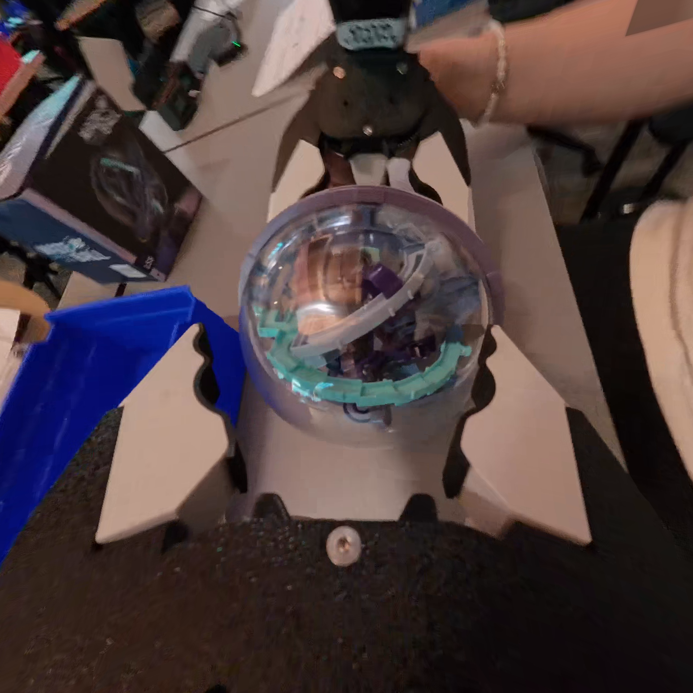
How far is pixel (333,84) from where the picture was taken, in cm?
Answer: 19.2 cm
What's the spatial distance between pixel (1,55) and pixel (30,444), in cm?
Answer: 215.6 cm
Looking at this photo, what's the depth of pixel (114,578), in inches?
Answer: 1.9 in
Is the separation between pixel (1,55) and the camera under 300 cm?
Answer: yep
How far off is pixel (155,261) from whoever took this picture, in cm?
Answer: 42.0 cm
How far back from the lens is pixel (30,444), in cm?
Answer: 29.4 cm
